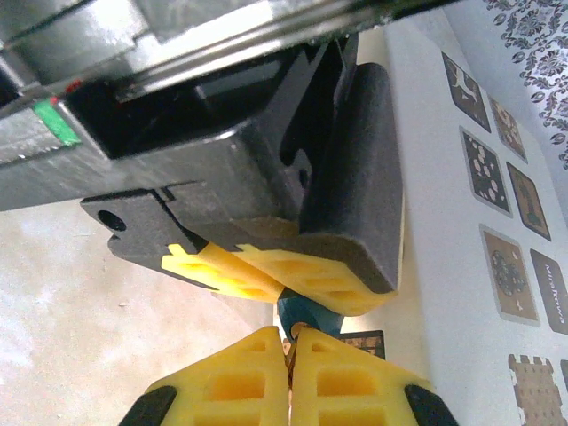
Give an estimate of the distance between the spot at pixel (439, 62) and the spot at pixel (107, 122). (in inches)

Between the spot at pixel (439, 62) and the spot at pixel (107, 122), the distance is 7.5 in.

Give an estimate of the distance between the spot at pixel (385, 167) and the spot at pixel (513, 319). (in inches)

Between the spot at pixel (385, 167) and the spot at pixel (513, 319), the distance is 4.7 in.

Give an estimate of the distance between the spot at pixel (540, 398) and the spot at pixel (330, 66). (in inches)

Between the spot at pixel (540, 398) and the spot at pixel (330, 66), the distance is 6.0 in.

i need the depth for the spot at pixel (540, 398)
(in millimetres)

Looking through the camera, the spot at pixel (540, 398) is about 136 mm away.

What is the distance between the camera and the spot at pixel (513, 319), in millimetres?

Along the camera's viewing axis, the spot at pixel (513, 319) is 145 mm out.

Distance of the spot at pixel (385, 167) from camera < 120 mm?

Yes

